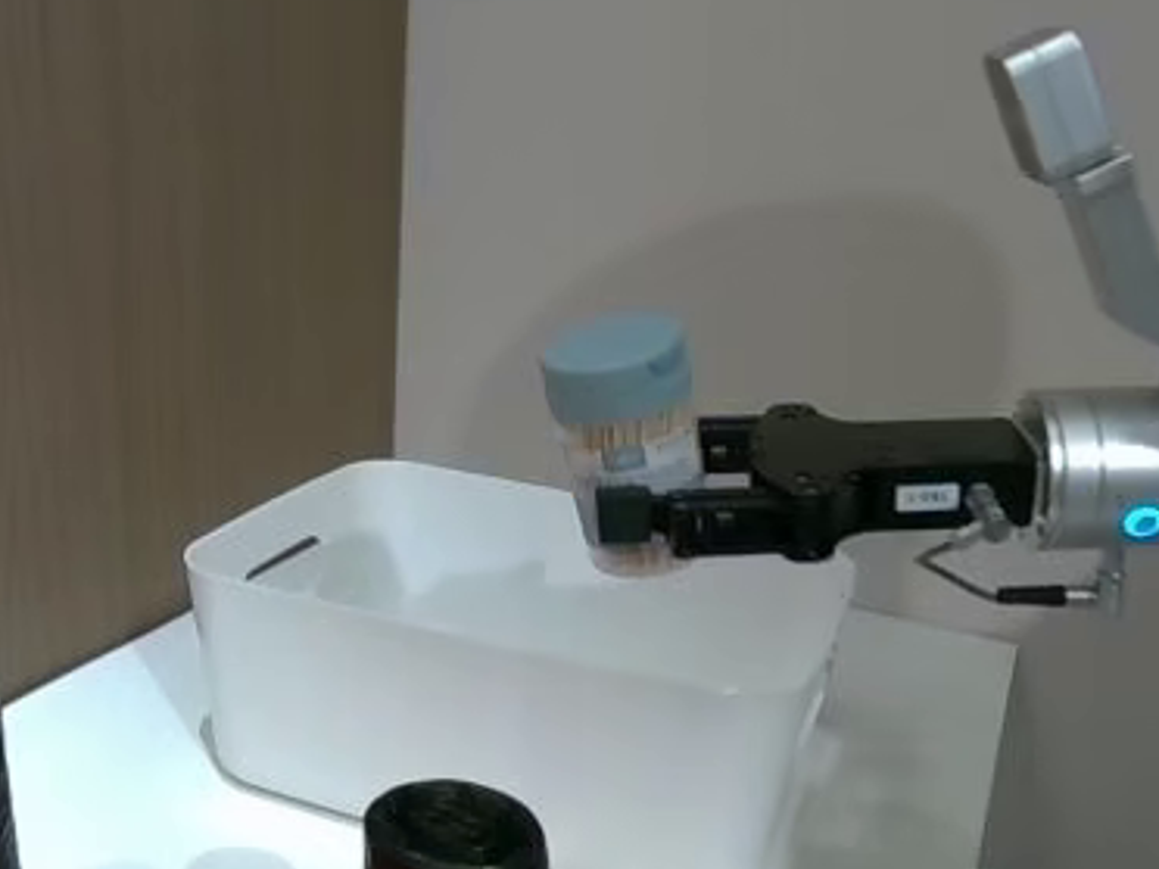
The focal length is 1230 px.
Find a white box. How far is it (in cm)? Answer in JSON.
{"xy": [372, 696], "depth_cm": 53.8}
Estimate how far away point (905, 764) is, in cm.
67.8
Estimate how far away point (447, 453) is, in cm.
93.9
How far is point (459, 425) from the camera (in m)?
0.927
